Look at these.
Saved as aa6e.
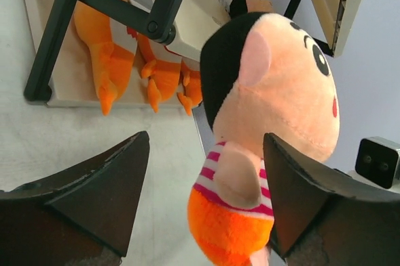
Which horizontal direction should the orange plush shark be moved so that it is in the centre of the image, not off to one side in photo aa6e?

Right.

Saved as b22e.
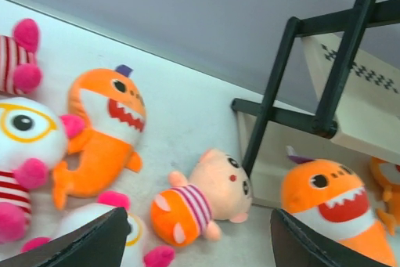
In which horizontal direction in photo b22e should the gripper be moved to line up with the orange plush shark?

Left.

